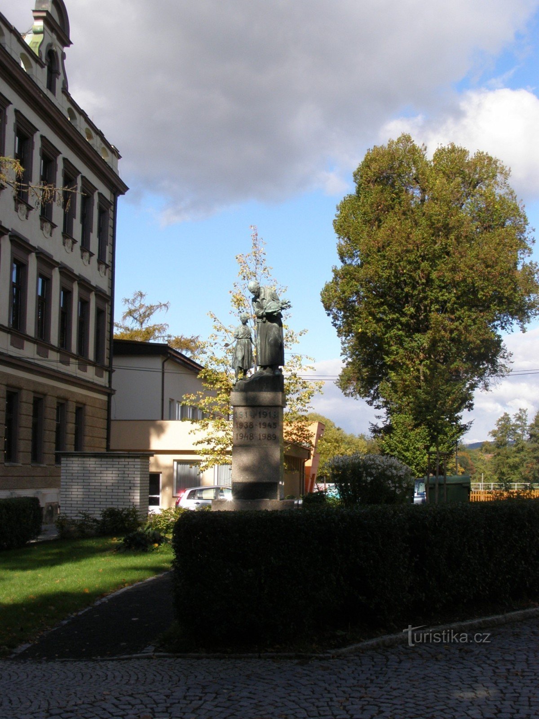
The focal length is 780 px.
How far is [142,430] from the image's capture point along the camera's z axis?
36.6m

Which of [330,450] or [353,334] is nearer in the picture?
[353,334]

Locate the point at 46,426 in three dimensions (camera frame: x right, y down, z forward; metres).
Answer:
(-7.63, 2.29, 26.81)

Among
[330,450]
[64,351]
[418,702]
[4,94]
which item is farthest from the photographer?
[330,450]

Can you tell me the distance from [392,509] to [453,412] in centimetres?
2471

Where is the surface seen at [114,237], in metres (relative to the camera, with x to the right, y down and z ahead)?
(-6.69, -5.24, 33.75)

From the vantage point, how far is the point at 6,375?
78.3 ft

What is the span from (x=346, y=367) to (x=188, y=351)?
19.8 m

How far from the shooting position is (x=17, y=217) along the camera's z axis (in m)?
24.8

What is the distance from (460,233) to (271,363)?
76.6 feet

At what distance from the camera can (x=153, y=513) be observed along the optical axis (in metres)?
21.4

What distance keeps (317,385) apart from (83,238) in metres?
11.0

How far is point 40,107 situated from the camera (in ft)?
86.1

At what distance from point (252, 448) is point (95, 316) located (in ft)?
69.3

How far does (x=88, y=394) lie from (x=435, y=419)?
14.0 m

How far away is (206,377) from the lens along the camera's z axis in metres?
28.6

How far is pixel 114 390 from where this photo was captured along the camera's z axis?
109 ft

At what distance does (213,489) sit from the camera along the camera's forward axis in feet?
91.8

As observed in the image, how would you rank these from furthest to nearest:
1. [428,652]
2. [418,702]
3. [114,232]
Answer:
[114,232] → [428,652] → [418,702]

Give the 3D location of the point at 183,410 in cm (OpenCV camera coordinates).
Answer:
(-478, 284, 4325)

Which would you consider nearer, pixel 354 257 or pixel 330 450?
pixel 354 257

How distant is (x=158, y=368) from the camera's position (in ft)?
127

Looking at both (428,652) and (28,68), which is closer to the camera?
(428,652)
